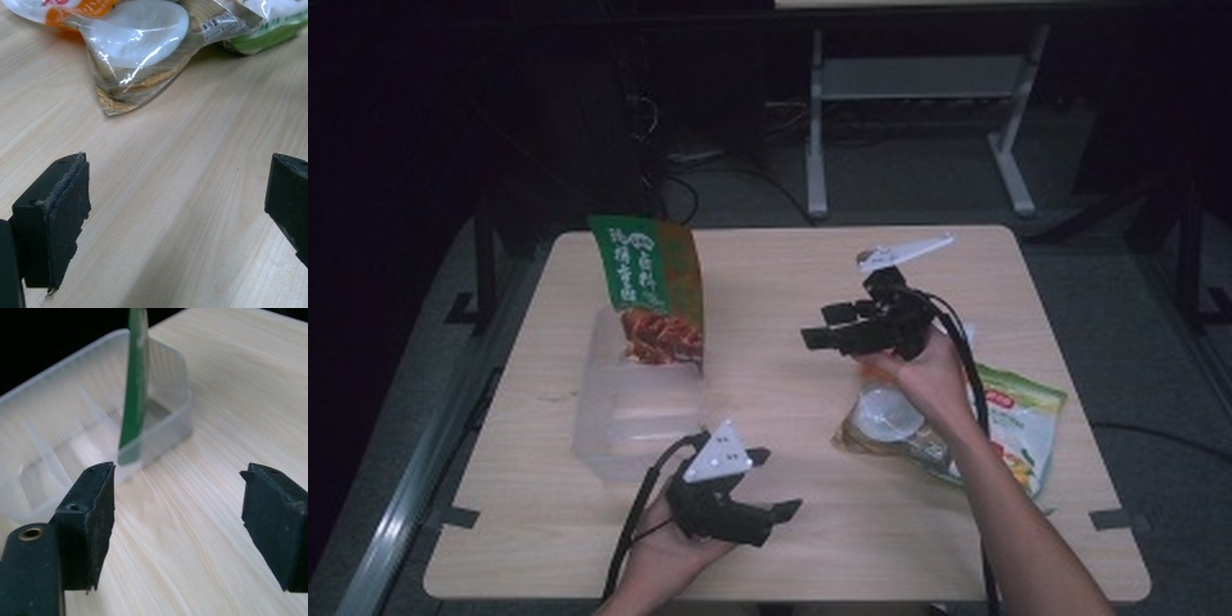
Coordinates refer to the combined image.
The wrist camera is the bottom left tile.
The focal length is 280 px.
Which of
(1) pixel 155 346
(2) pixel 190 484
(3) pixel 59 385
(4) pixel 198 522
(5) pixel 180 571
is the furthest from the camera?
(3) pixel 59 385

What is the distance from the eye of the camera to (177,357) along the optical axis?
291 millimetres

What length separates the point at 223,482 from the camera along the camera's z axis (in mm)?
284

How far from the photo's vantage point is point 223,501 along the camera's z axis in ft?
0.886

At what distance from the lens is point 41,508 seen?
25.7cm

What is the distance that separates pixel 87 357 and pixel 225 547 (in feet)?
0.896

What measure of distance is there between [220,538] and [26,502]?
0.231 m

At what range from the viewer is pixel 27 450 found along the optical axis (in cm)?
36.3

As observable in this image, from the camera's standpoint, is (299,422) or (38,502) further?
(38,502)

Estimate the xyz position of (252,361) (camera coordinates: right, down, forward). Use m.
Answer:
(0.139, -0.143, 0.396)

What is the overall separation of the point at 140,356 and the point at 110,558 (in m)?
0.187

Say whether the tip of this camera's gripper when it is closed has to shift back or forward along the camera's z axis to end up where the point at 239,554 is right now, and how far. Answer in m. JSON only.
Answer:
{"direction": "forward", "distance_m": 0.123}

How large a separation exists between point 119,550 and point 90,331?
788 millimetres

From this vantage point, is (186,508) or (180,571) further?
(186,508)

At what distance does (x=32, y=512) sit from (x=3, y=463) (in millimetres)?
125

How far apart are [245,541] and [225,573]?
0.109ft

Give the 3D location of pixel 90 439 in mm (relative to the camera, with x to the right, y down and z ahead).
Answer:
(-86, -30, 376)

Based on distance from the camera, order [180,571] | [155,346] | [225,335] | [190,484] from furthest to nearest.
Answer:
1. [225,335]
2. [155,346]
3. [190,484]
4. [180,571]

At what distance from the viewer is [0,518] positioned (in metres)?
0.333

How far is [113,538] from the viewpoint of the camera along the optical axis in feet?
0.906

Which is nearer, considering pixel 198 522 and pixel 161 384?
pixel 198 522

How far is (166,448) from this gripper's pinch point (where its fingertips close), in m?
0.211

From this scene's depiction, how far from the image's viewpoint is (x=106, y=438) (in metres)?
0.371

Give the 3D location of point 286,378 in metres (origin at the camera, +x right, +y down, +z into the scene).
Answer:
(0.170, -0.107, 0.356)

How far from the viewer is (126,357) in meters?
0.376

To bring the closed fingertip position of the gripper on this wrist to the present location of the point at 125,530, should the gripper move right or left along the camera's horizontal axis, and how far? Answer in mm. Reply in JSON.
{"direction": "left", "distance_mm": 37}

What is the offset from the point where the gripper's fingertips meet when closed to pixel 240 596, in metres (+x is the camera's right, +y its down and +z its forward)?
(0.059, 0.097, 0.103)
